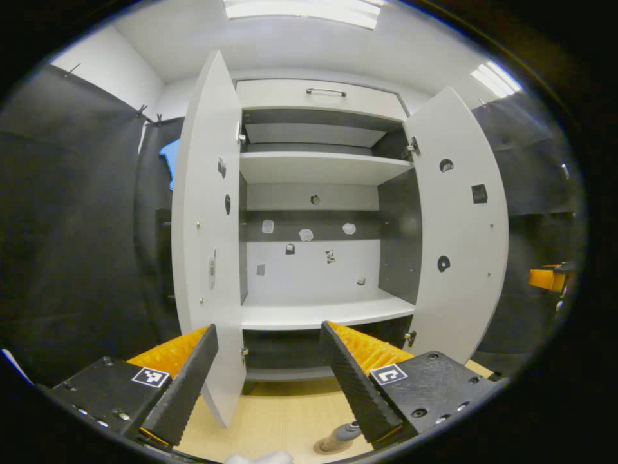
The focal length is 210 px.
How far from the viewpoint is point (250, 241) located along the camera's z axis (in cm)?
66.7

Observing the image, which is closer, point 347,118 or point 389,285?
point 347,118

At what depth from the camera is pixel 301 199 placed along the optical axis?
70.4 centimetres

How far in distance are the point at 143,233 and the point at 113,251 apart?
207 millimetres

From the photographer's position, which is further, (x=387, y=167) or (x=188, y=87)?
(x=188, y=87)

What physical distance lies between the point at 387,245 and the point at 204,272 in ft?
2.025

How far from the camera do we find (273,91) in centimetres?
42.4

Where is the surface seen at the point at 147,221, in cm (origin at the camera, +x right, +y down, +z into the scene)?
(-77.0, -6.4, 76.9)

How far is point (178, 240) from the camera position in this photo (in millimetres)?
162

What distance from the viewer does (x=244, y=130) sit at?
50.4cm

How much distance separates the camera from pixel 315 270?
0.701 metres

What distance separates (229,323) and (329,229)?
0.499 metres

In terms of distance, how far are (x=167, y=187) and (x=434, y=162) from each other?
106.8 centimetres

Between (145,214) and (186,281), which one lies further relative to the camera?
(145,214)

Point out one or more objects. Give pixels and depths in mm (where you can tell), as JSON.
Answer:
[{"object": "white cabinet", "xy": [310, 309], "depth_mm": 530}, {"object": "round coaster", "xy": [324, 446]}]

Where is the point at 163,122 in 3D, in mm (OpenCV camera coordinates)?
(-787, -733, 799)

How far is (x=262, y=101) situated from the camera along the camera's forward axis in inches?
16.47

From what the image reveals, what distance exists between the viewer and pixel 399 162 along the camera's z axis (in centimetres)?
50.1
